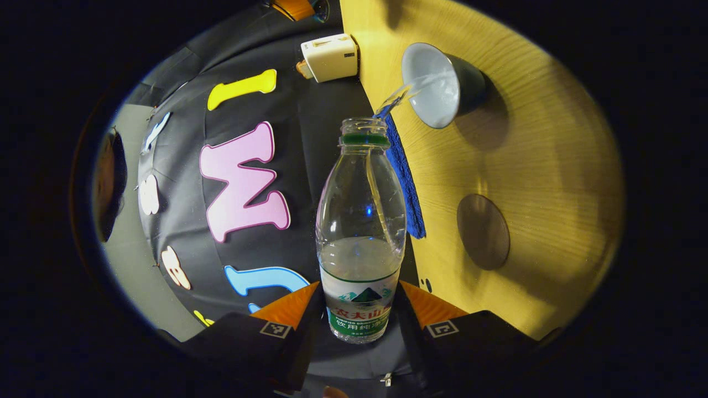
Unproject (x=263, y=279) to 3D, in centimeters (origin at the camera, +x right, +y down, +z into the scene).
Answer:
(-27.7, 25.6, 42.3)

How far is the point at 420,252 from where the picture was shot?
419 millimetres

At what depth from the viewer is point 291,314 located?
0.08 meters

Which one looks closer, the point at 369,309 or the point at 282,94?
the point at 369,309

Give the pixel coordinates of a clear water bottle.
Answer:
[360, 220]

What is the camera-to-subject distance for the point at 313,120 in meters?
0.45

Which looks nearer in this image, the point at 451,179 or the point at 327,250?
the point at 327,250

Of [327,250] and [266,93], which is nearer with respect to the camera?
[327,250]

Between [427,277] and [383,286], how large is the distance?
0.36 m

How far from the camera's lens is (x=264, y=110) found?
41.8 centimetres

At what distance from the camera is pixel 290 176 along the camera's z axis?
0.44 metres

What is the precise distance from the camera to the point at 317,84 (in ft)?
1.46

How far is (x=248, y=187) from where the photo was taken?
0.42 meters

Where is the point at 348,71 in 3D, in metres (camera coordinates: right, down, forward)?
(-0.031, -0.462, 0.410)

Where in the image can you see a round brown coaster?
(483, 232)

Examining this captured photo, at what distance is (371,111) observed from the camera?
48.1 centimetres

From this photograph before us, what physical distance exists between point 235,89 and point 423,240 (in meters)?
0.79

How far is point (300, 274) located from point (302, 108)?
0.54 meters

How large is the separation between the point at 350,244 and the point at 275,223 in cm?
40.5

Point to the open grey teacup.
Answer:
[437,85]
